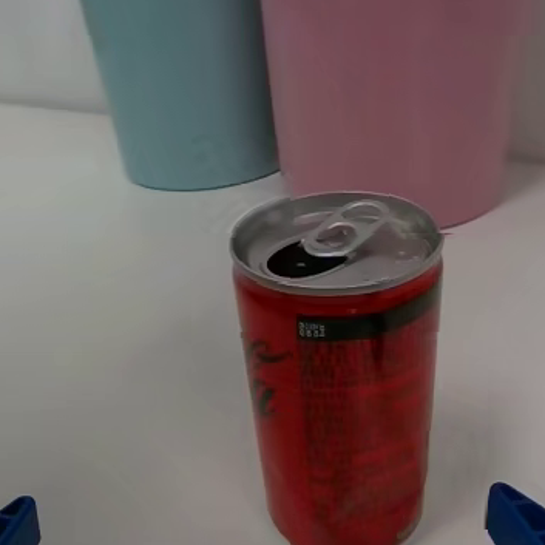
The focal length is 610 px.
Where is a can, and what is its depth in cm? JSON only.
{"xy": [338, 323], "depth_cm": 13.4}
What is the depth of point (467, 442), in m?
0.226
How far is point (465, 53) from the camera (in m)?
0.313
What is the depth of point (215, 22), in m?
0.386
